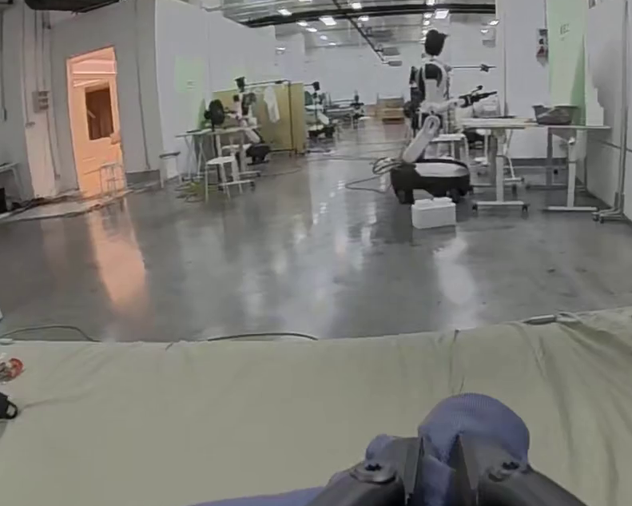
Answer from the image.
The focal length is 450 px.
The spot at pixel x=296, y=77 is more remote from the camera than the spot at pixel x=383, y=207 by 2.92 metres.
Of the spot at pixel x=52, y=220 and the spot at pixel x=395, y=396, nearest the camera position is the spot at pixel x=395, y=396.
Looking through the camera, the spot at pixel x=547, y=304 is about 1.88 metres away.
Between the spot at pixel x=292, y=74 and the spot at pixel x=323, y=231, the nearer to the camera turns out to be the spot at pixel x=323, y=231.
